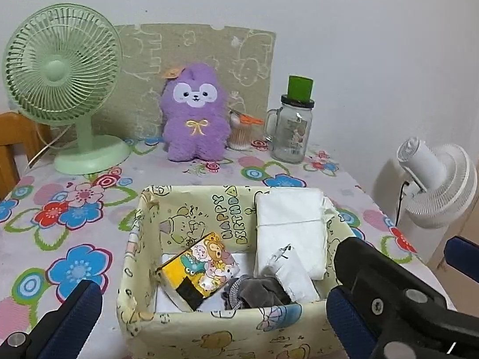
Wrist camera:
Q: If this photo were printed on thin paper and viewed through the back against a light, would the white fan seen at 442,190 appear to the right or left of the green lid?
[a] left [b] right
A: a
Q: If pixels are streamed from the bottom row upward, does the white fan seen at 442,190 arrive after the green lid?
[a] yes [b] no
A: b
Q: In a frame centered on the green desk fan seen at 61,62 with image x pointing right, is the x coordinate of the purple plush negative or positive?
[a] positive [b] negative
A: a
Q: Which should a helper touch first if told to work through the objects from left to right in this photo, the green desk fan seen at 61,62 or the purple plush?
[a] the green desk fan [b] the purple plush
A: a
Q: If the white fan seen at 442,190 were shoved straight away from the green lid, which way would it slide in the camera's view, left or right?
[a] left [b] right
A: b
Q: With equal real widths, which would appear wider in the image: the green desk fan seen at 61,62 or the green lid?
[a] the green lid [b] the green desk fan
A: b
